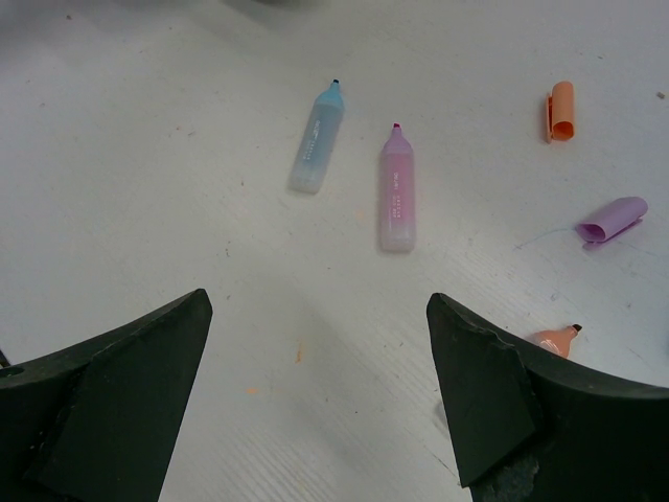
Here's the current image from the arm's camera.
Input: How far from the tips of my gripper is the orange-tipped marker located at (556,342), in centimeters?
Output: Around 18.1cm, I'd say.
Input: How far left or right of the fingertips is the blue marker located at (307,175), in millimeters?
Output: 15mm to the left, roughly.
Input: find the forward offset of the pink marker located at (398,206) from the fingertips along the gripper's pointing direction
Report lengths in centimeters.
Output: Around 12.8cm to go.
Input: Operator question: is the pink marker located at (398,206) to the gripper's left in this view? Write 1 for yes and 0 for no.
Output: 0
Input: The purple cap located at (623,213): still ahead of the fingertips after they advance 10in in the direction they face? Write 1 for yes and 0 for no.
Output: 0
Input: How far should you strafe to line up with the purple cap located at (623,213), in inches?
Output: It's 7.7in to the right.
